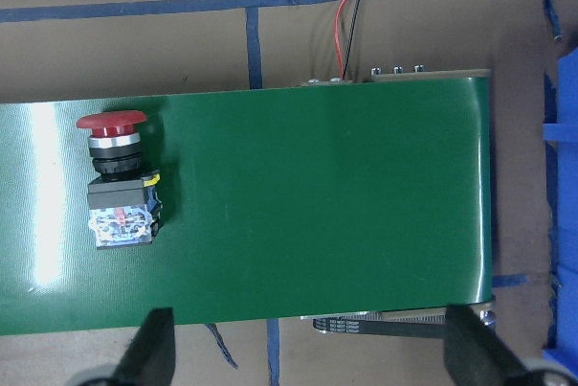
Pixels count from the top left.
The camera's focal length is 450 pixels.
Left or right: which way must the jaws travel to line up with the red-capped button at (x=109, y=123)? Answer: left
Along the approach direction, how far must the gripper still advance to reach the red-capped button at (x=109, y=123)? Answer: 11.3 cm
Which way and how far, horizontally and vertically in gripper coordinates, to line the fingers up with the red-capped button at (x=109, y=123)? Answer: left: 11.0 cm, up: 6.5 cm
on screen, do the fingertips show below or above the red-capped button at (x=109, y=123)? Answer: below
